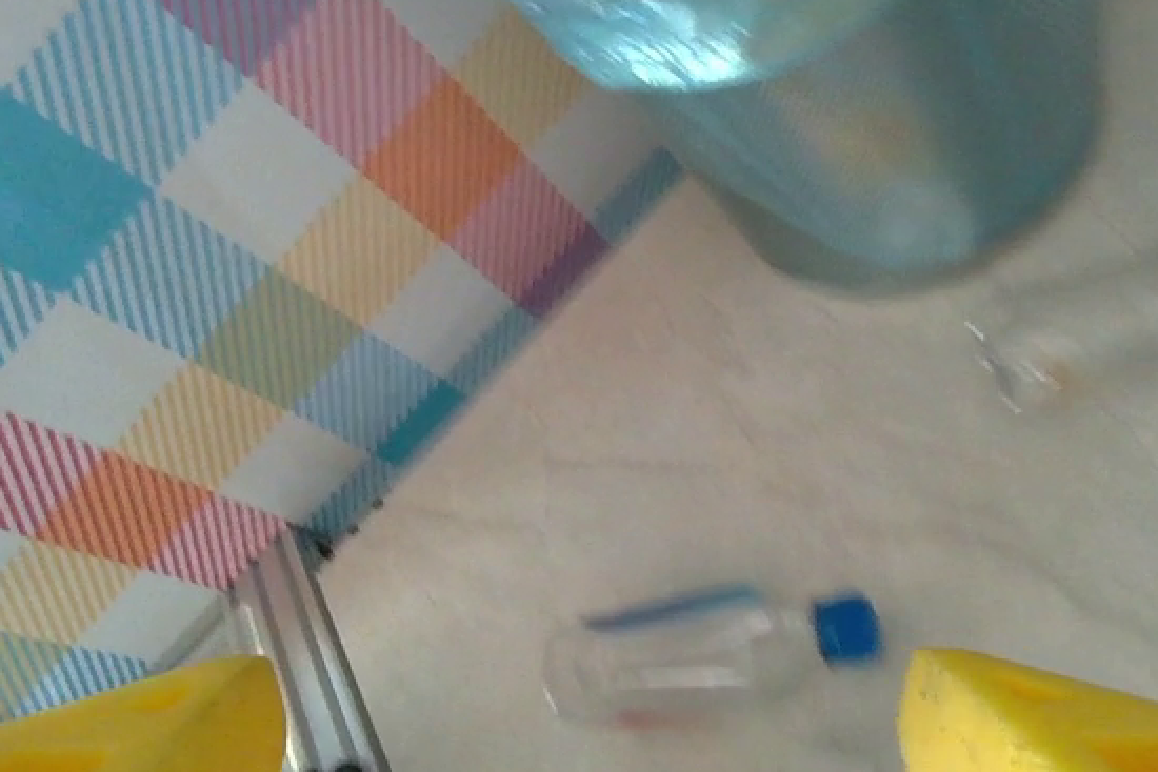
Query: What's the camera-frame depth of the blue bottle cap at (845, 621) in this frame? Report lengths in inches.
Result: 14.5
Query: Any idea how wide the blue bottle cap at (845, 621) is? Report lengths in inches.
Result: 1.0
